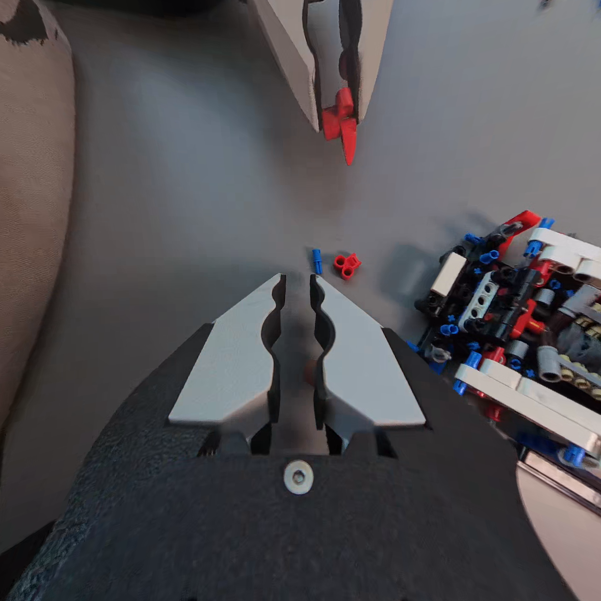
Operator: Tell me how far it is between the surface at [56, 469] and the surface at [402, 404].
Robot: roughly 201 mm
Operator: How far off is the surface at [39, 308] from whoever took this picture?
Robot: roughly 152 mm
Operator: need distance the surface at [312, 186] to the surface at [471, 297]
Robot: roughly 121 mm
Operator: Is the surface at [402, 404] further back in the scene than the surface at [312, 186]? True or false?
Robot: false
